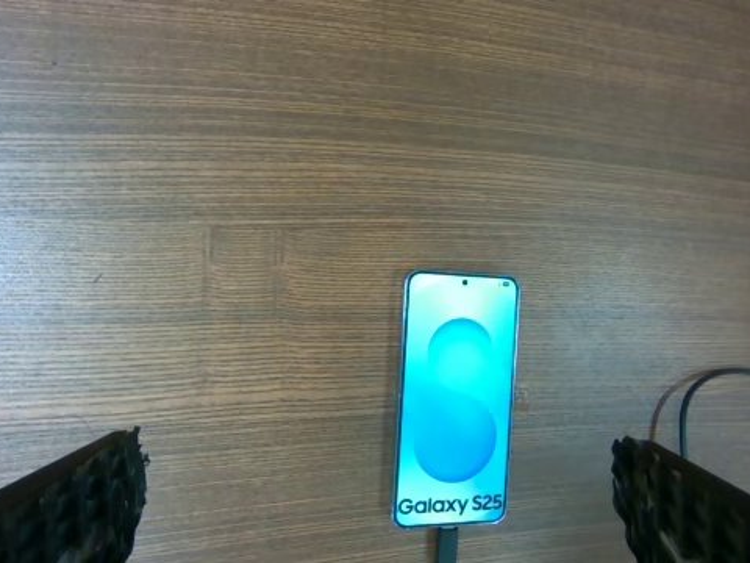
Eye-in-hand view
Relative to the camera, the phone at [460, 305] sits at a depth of 293 millimeters.
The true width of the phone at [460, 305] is 68 millimeters.
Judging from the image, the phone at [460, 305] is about 144 millimeters long.
